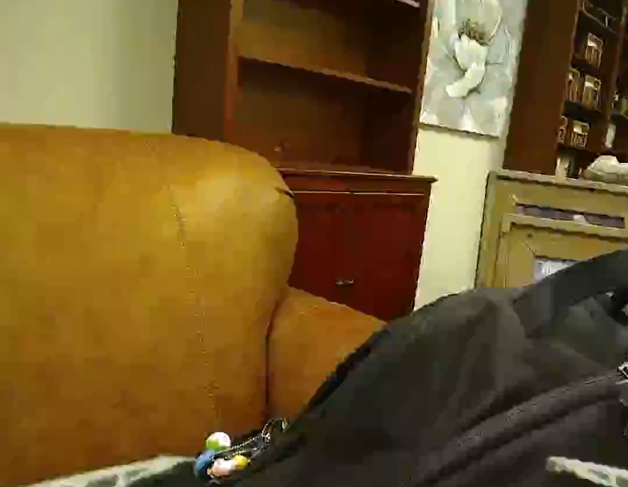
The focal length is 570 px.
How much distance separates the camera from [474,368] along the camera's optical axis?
0.274 metres

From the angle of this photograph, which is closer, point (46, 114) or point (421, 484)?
point (421, 484)

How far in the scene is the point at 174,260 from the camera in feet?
2.528

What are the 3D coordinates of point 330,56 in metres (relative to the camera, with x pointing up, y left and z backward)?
(0.745, -0.062, -2.296)

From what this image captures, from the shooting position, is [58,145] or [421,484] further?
[58,145]

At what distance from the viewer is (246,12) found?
2000 mm

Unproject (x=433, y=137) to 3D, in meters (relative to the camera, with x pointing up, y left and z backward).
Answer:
(0.545, -0.592, -2.853)

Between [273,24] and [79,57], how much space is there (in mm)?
708

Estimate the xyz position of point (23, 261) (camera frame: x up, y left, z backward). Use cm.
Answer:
(-1.7, 33.3, -65.0)

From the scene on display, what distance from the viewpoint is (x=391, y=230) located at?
83.71 inches

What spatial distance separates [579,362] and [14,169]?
671 millimetres

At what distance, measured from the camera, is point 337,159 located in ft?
7.957

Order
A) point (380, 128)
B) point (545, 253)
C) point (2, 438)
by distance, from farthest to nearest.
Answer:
point (380, 128) > point (545, 253) > point (2, 438)

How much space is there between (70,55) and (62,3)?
0.144 metres

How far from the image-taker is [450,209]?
307.1 centimetres

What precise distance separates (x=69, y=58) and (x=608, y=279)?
1727 millimetres

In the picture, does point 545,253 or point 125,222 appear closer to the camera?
point 125,222

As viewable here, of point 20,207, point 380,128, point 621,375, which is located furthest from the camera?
point 380,128

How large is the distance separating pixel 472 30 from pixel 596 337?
2885 millimetres

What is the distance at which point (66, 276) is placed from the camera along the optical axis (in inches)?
26.61

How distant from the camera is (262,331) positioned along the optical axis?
88.0 centimetres

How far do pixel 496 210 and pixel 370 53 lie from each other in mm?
1434

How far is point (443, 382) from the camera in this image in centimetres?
27.6
